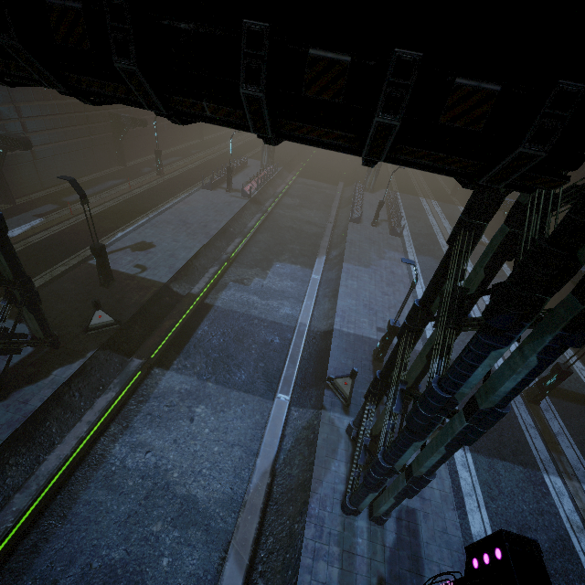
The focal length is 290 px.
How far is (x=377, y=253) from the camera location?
2417 centimetres

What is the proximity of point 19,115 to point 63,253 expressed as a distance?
1188 centimetres

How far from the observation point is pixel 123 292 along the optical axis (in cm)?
1580

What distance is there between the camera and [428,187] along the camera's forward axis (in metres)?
44.0

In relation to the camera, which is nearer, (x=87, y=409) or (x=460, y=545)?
(x=460, y=545)

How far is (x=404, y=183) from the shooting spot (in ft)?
144

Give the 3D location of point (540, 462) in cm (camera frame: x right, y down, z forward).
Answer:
(1003, 689, 1182)

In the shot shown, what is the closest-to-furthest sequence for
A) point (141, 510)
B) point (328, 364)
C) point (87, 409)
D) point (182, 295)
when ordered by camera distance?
1. point (141, 510)
2. point (87, 409)
3. point (328, 364)
4. point (182, 295)

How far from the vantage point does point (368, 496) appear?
8320 mm

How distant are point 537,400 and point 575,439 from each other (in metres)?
1.88

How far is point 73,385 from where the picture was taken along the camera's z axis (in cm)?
1163

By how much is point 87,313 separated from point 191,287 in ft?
18.8

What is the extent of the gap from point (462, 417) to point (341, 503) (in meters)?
6.08

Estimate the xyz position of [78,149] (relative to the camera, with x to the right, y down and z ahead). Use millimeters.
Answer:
(-18744, -12509, 25578)

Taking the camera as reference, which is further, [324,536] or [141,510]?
[141,510]

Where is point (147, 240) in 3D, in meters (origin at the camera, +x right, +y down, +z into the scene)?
(-9.99, -3.56, 20.17)

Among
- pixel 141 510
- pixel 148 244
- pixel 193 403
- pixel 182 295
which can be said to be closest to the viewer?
pixel 141 510

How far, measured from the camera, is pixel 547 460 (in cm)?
1198

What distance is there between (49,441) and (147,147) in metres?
34.0

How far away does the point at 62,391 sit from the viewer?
11258 mm

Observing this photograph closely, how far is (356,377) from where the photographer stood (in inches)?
542

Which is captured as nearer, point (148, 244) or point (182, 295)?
point (182, 295)

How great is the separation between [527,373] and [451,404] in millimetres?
1374
